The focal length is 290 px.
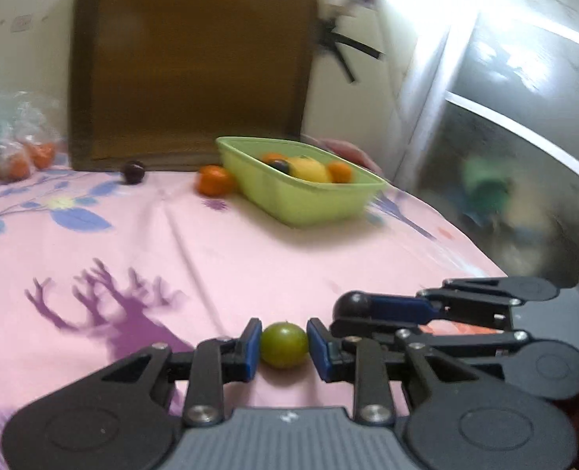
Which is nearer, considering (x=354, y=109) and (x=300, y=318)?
(x=300, y=318)

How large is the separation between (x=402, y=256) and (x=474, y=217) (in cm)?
37.5

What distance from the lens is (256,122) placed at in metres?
0.460

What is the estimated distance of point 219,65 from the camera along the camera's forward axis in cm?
37.5

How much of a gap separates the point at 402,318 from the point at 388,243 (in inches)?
6.48

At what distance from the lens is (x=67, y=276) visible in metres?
0.155

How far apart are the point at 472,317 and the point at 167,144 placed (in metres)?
0.422

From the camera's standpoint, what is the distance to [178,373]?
0.086 meters

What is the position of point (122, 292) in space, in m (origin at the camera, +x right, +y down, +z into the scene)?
(-0.105, 0.034, 0.161)

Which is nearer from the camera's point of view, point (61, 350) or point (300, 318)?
point (61, 350)

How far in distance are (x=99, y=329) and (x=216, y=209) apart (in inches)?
6.87

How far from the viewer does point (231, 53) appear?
1.223ft

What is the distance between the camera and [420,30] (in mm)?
515

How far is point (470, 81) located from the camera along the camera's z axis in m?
0.491

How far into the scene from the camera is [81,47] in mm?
257

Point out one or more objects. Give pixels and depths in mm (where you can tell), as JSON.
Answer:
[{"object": "pink flowered tablecloth", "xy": [187, 255], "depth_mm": 209}, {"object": "light green tub", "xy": [313, 200], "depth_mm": 275}, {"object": "dark plum", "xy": [352, 307], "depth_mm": 171}, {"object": "small green fruit", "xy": [283, 344], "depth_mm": 136}, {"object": "orange", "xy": [213, 180], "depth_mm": 307}, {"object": "glass-fronted cabinet", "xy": [510, 153]}]

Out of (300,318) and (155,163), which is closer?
(300,318)

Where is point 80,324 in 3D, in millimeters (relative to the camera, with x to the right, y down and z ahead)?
(-119, 48, 130)
